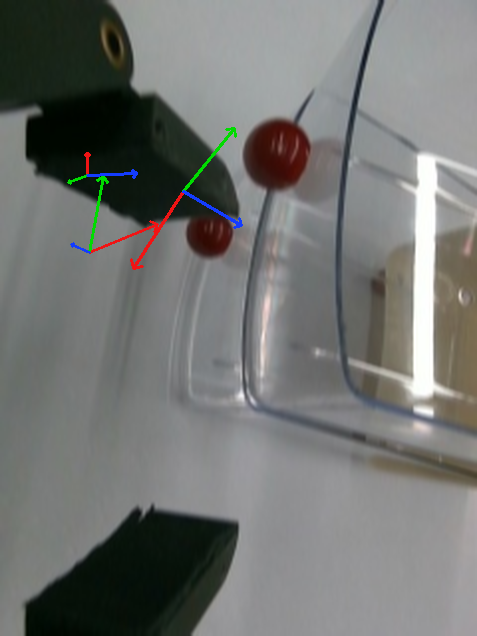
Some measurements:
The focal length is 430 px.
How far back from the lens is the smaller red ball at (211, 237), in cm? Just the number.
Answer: 15.4
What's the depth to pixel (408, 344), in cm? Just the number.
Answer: 26.1
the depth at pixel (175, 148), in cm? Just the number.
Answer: 7.1
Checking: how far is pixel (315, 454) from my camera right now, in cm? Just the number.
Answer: 22.2
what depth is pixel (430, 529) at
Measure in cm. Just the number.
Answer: 27.7
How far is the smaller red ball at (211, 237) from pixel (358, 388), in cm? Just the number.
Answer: 14.0
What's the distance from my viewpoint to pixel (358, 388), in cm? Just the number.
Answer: 24.8
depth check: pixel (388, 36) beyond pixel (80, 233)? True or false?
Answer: True.
